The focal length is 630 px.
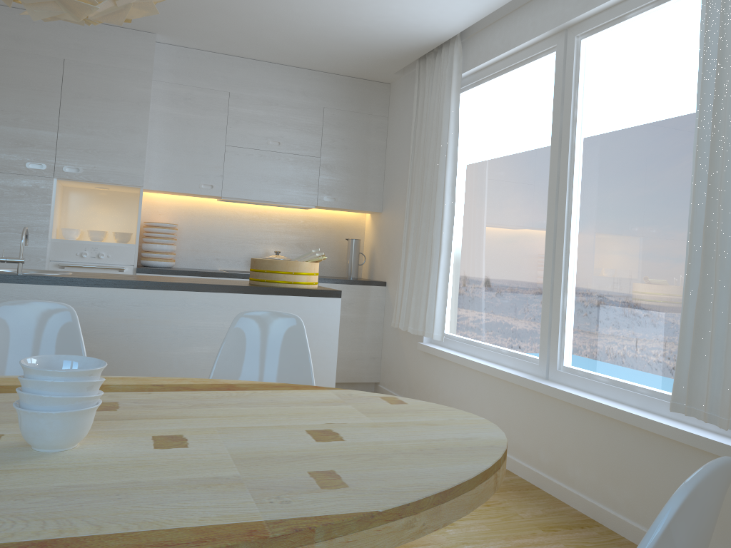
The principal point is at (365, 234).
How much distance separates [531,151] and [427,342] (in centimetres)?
166

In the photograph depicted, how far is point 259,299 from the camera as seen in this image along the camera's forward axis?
3.16 metres

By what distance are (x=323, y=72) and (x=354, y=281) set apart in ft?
5.92

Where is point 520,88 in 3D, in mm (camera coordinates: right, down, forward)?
(958, -897, 3898)

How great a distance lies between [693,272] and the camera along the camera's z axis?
2419 mm

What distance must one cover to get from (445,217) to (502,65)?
1.07 metres

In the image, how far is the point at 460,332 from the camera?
435 cm

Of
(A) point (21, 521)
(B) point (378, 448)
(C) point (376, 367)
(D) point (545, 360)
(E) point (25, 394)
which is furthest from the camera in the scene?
(C) point (376, 367)

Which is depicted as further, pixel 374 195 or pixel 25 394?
pixel 374 195

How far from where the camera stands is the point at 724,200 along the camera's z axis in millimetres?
2295

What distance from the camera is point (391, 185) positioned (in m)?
5.43

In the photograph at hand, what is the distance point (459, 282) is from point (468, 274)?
0.13 meters

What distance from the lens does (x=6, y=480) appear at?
1.01 metres

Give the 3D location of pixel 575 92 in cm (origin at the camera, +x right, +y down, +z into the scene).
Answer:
(113, -76, 339)

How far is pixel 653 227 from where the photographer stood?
2.84 metres

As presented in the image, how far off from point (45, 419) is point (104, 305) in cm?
188

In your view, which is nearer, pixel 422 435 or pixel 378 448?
pixel 378 448

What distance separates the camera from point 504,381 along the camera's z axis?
3655 mm

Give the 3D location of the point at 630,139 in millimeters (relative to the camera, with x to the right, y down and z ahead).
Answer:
(1264, -451, 3011)

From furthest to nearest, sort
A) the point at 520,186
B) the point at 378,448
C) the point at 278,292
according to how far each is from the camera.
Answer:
the point at 520,186, the point at 278,292, the point at 378,448

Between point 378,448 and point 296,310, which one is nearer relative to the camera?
point 378,448

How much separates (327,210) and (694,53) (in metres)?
3.61

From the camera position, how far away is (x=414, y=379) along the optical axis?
4.73 meters
